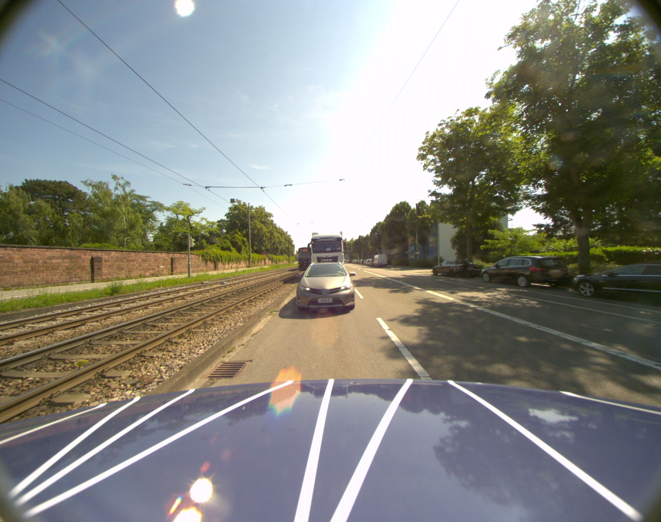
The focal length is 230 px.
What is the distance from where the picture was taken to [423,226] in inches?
1445

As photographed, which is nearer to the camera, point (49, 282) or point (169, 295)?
point (169, 295)

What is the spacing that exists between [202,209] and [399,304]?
5213cm

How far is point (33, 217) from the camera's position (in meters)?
32.9

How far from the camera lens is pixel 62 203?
4120 cm

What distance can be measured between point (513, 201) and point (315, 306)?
2061 cm

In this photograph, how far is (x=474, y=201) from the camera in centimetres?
2148

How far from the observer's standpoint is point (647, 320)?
616cm

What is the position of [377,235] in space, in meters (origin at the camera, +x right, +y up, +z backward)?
(13.50, 8.38, -69.21)

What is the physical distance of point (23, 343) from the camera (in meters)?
4.75

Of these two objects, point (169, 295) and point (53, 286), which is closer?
point (169, 295)

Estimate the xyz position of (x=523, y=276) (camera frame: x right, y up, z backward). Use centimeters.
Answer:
(999, -67, -1210)

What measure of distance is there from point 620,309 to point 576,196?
21.1 feet

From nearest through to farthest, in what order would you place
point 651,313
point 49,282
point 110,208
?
point 651,313
point 49,282
point 110,208

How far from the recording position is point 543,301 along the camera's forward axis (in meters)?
8.72

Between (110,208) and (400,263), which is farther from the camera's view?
(400,263)

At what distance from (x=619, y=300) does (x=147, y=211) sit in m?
83.1

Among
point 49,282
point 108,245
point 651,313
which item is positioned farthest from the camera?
point 108,245

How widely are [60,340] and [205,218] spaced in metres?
47.1

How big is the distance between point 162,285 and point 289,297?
760cm

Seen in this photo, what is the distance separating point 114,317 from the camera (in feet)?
22.0

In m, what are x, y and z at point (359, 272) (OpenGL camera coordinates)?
(3.19, -1.00, -26.36)

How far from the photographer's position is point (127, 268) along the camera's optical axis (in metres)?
16.5
